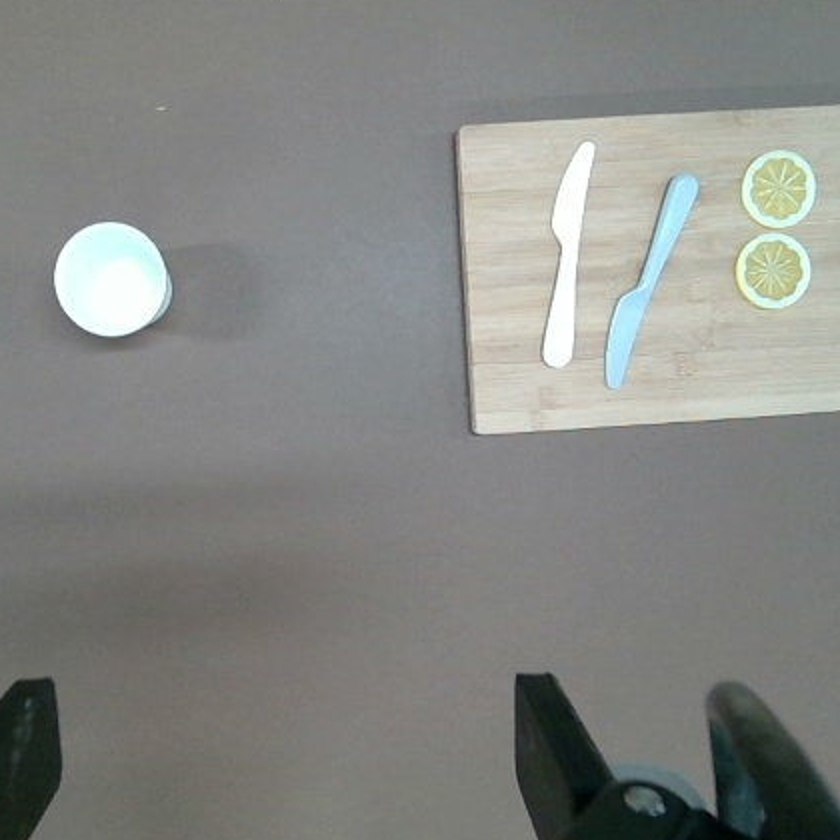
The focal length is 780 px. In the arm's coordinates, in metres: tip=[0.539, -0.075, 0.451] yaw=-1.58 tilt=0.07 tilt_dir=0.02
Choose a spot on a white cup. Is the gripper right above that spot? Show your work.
White cup: at (113, 277)
Where the gripper would land: (319, 456)
Offset right in the image ≈ -0.143 m
Offset up in the image ≈ 0.136 m
Image right, in the arm's axes = (cos(yaw), sin(yaw)) = (cos(-1.58), sin(-1.58)) = (-0.009, -1.000)
Image up, in the arm's axes = (-sin(yaw), cos(yaw)) = (1.000, -0.009)
Move = offset right × image right + offset up × image up = -0.143 × (-0.009, -1.000) + 0.136 × (1.000, -0.009) = (0.137, 0.142) m
Goal = tip + move = (0.539, -0.075) + (0.137, 0.142) = (0.676, 0.067) m
Length of the move = √(0.137² + 0.142²) = 0.197 m
Lined up (within 0.02 m)? 0.197 ≥ 0.02, so no
